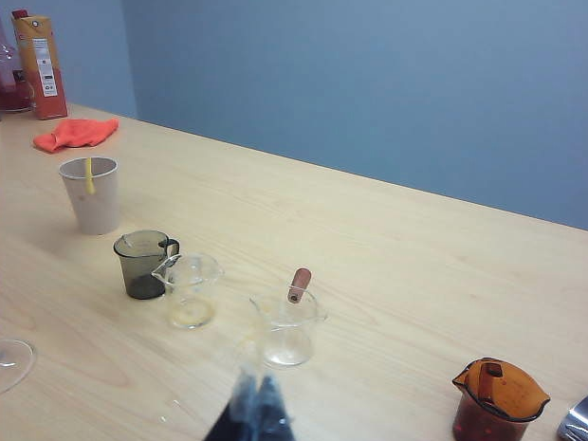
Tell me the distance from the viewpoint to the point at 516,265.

The point at 516,265 sits about 59.2 cm away.

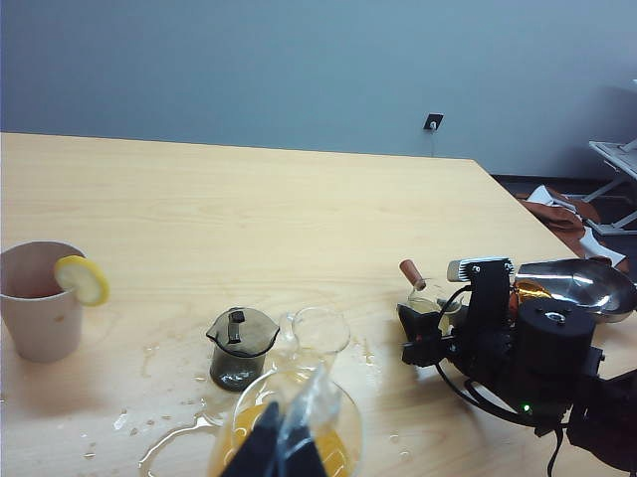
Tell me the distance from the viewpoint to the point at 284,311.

The point at 284,311 sits about 53.9 cm away.

